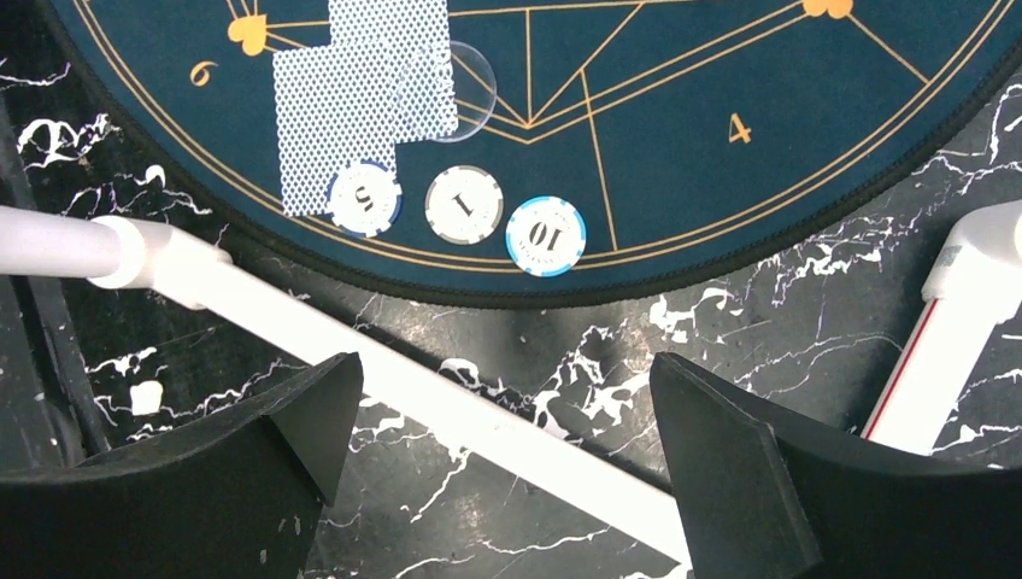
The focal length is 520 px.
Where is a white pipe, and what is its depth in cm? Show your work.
Pixel: (54, 246)
Endpoints: (58, 275), (60, 217)
Size in pixels = √((60 - 58)² + (275 - 217)²) = 58 px
True size ≈ 2.3 cm
Depth = focal length × true size / size in pixels = 520 × 2.3 / 58 = 20.6 cm
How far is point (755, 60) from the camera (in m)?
0.256
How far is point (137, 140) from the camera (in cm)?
28.4
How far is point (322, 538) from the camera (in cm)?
28.3
